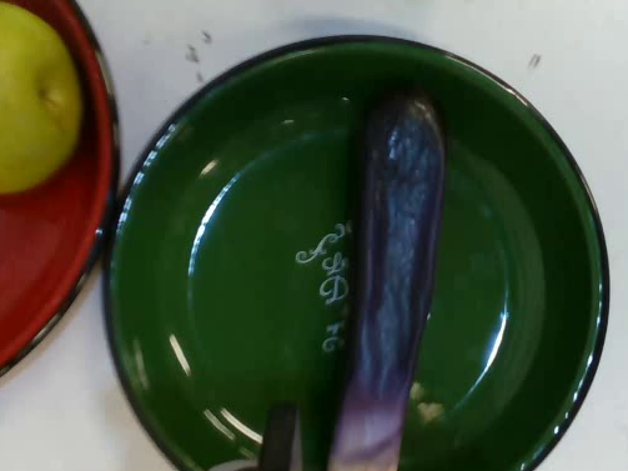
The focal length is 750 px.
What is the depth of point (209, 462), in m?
0.34
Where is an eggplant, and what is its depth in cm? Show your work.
Location: (401, 205)
Opposite edges: (354, 297), (429, 305)
Size in the image = √((429 - 354)² + (305 - 297)²) = 75 px
Physical size ≈ 3.4 cm
Distance from the camera = focal length × physical size / size in the image = 750 × 3.4 / 75 = 34.0 cm
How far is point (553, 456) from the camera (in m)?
0.36
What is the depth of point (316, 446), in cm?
35.5
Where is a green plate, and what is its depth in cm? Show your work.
Location: (229, 277)
Opposite edges: (119, 219), (603, 331)
Size in the image = √((603 - 119)² + (331 - 219)²) = 497 px
Physical size ≈ 22.3 cm
Distance from the camera = focal length × physical size / size in the image = 750 × 22.3 / 497 = 33.7 cm
